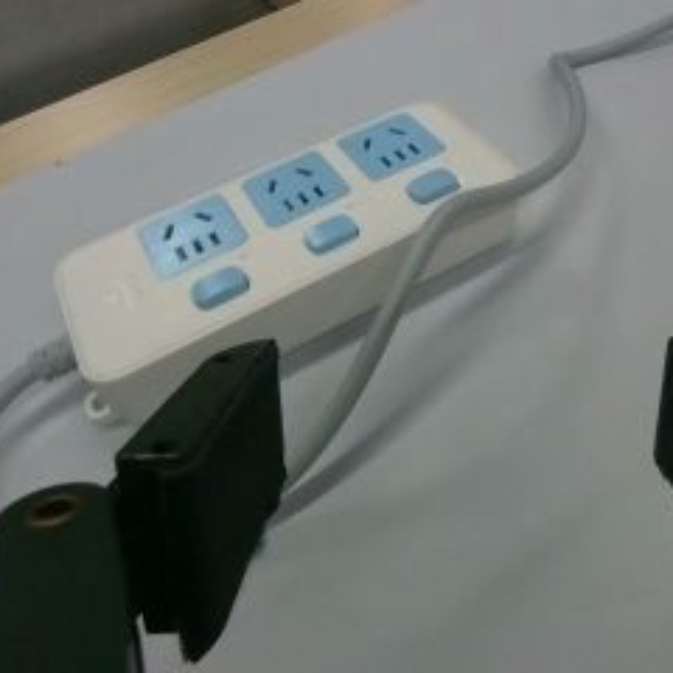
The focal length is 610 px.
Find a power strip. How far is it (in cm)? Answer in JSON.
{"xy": [267, 259], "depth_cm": 20.8}
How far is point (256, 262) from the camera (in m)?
0.208
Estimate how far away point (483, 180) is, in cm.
22.1
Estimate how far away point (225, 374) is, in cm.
8.8
